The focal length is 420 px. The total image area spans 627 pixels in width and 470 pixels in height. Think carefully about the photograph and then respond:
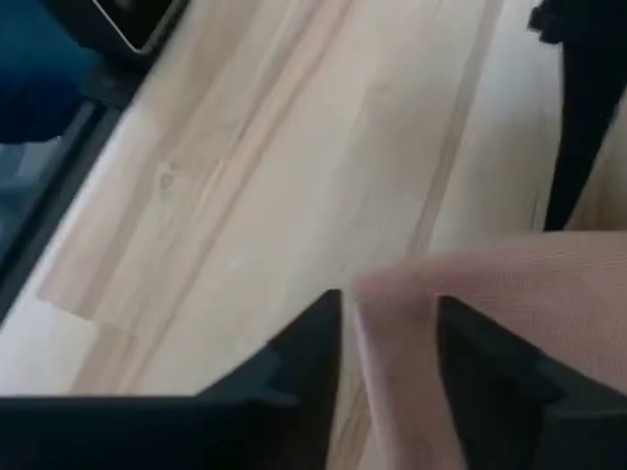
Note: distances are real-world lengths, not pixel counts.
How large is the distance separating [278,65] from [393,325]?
12.5 centimetres

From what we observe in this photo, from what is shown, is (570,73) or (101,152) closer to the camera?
(570,73)

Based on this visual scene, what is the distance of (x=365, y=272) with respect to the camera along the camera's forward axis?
0.156m

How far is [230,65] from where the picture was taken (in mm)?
192

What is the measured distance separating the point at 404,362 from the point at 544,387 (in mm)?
74

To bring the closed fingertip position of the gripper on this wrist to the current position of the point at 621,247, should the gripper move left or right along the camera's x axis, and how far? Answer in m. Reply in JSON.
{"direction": "right", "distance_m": 0.072}

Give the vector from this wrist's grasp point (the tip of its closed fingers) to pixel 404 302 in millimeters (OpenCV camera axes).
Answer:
(9, 2, 25)

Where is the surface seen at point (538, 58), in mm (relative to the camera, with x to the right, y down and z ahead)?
(97, -77, 174)

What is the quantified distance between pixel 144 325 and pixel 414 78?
0.481ft

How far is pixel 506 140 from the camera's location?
0.164 meters

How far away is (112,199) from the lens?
0.178m

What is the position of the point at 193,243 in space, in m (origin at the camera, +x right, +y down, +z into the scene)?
(-0.046, 0.003, 0.168)

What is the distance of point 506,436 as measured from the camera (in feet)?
0.205

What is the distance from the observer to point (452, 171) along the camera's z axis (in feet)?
0.536

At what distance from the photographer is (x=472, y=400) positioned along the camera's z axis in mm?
75

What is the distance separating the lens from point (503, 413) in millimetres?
63

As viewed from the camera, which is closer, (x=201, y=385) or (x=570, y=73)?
(x=570, y=73)

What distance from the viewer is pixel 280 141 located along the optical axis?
0.581ft

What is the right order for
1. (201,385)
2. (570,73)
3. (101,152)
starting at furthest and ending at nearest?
(101,152)
(201,385)
(570,73)

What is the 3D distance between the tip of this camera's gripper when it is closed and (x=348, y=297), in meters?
0.046

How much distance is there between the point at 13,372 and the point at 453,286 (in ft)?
0.522

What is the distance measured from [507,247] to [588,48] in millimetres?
60

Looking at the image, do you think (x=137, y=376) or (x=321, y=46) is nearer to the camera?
(x=137, y=376)

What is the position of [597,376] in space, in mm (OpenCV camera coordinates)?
(85, 42, 118)

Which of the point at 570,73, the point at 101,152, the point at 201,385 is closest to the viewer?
the point at 570,73

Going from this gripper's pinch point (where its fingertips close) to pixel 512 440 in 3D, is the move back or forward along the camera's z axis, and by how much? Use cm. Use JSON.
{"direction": "back", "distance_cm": 4.7}
